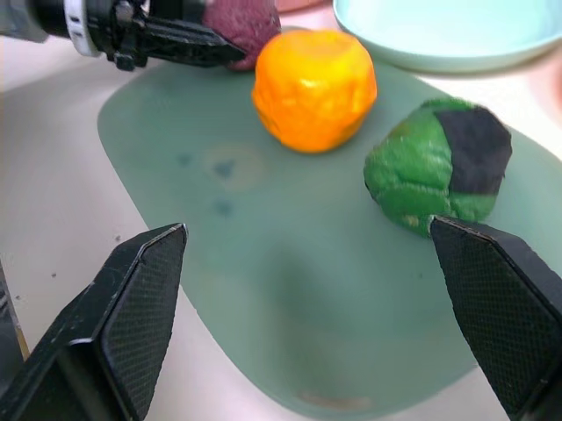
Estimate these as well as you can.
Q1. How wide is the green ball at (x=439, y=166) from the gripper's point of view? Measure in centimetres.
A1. 6 centimetres

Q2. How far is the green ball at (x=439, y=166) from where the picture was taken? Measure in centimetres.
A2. 14 centimetres

